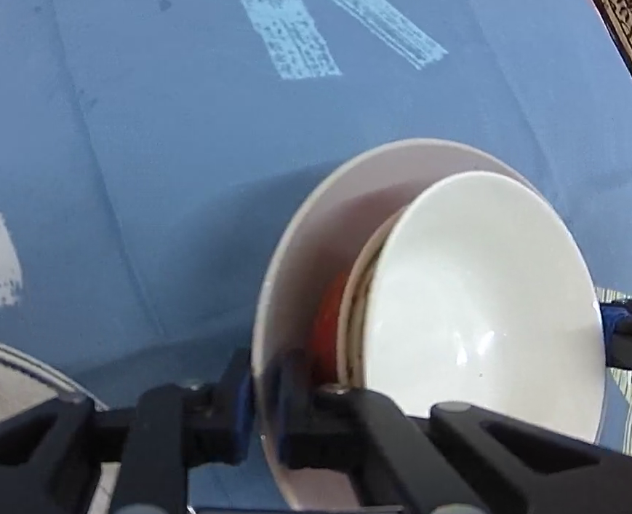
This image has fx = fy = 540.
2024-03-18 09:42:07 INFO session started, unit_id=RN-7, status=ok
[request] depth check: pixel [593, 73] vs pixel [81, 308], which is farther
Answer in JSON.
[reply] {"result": "pixel [593, 73]"}
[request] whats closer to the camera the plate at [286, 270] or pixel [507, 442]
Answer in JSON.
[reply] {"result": "pixel [507, 442]"}
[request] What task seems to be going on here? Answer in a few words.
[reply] Stacking or picking up bowls
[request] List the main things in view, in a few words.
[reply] Nested bowls, blue cloth, black gripper
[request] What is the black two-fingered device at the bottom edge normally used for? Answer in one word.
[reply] Gripping
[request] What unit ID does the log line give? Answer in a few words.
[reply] RN-7
